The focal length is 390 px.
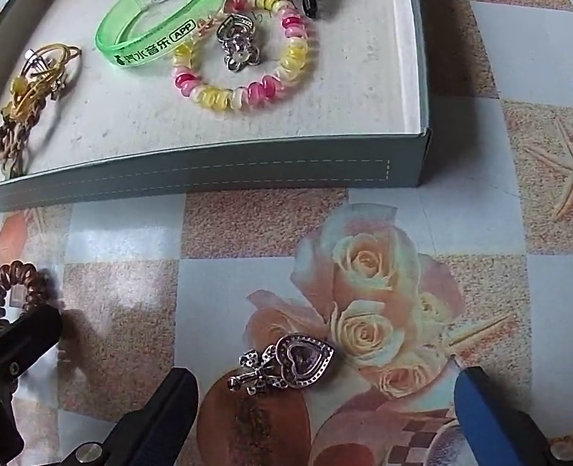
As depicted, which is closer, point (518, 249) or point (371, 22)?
point (518, 249)

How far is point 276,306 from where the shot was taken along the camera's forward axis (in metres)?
0.13

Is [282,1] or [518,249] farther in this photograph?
[282,1]

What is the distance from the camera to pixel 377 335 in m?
0.12

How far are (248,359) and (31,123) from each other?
172 millimetres

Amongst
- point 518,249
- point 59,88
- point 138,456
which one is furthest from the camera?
point 59,88

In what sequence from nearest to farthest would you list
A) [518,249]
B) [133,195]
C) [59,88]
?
[518,249], [133,195], [59,88]

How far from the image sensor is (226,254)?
5.54 inches

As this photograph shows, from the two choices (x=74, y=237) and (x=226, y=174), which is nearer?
(x=226, y=174)

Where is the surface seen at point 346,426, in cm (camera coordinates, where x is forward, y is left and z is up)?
(11.4, -1.9, -6.3)

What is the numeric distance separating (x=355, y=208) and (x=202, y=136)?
0.231 feet

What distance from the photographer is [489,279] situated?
11.7 cm

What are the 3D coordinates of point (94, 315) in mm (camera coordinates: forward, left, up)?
(147, 82, -33)

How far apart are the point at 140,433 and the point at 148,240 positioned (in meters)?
0.09

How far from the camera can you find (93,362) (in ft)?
0.46

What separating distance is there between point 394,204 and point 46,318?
146 mm

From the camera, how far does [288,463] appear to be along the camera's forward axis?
0.11 metres

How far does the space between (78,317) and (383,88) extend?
6.29 inches

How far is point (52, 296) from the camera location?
6.09 inches

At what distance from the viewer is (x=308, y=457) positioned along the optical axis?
11.4cm

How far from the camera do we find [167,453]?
0.290ft

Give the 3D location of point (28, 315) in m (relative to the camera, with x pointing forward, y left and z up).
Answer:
(0.131, 0.108, -0.030)
